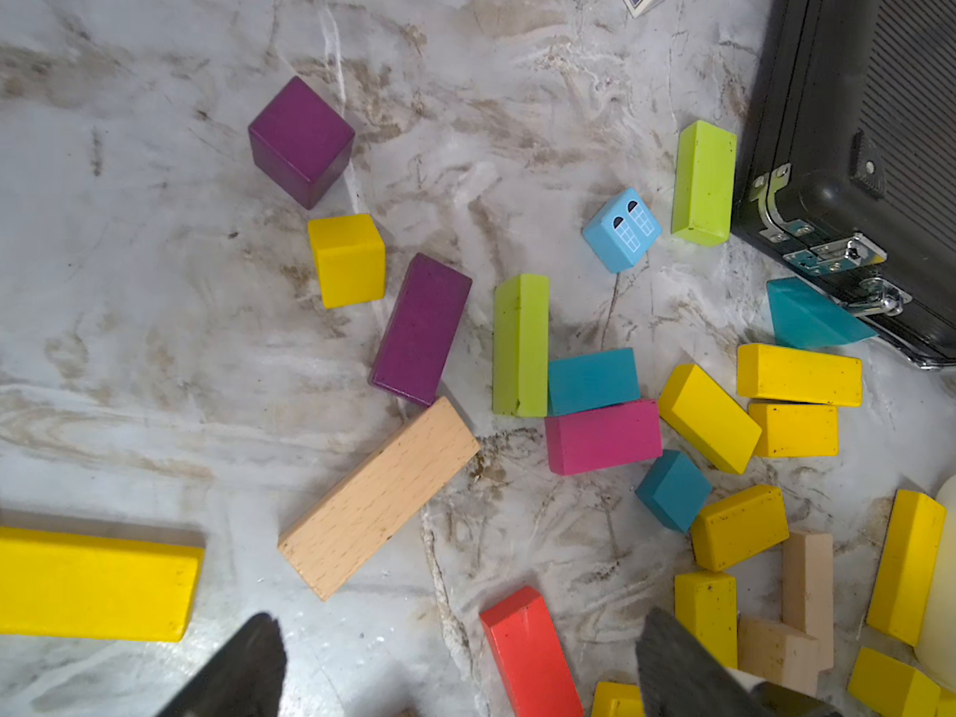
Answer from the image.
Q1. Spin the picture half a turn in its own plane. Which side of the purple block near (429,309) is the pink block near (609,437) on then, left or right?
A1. Left.

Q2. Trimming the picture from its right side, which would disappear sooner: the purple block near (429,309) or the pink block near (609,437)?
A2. The pink block.

